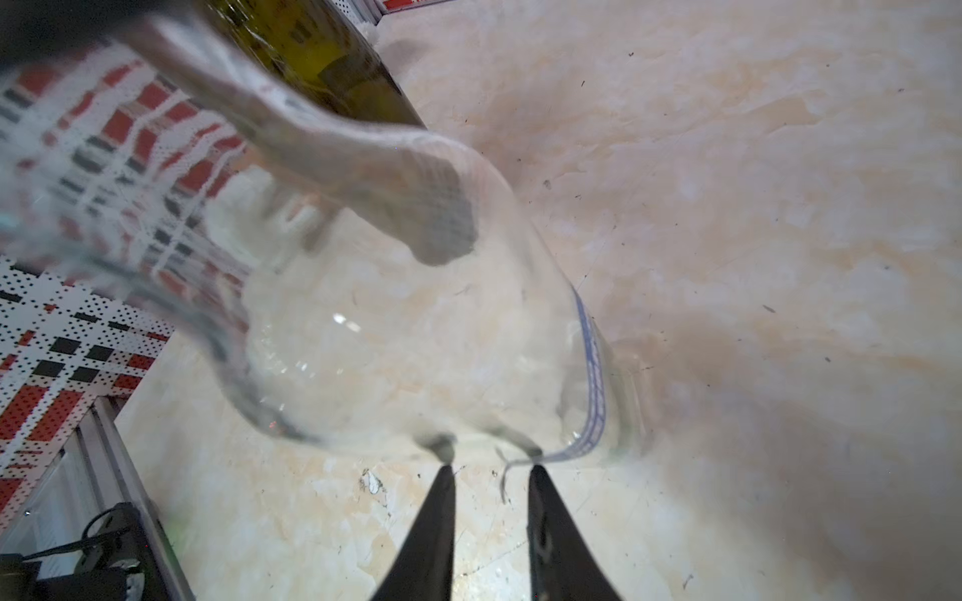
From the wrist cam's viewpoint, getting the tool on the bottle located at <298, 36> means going up.
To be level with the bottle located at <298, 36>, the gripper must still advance 146 millimeters.
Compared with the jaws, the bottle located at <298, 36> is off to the left.
